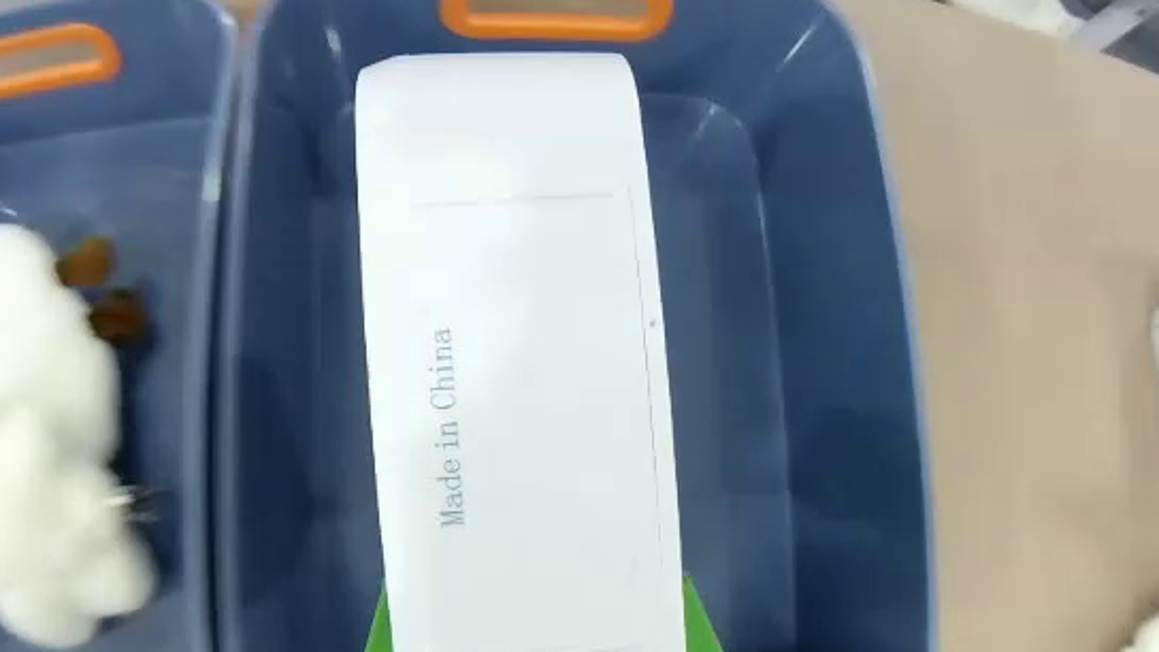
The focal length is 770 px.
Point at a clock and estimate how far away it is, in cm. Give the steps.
Pixel: (527, 512)
Opposite edges: (374, 438), (670, 416)
Span in the image = √((670 − 374)² + (438 − 416)²) = 297 px
Physical span ≈ 4.7 cm
Distance from the camera = focal length × physical span / span in the image = 770 × 4.7 / 297 = 12.2 cm
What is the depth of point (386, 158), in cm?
12.1
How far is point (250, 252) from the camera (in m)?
0.209
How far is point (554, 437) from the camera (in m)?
0.121
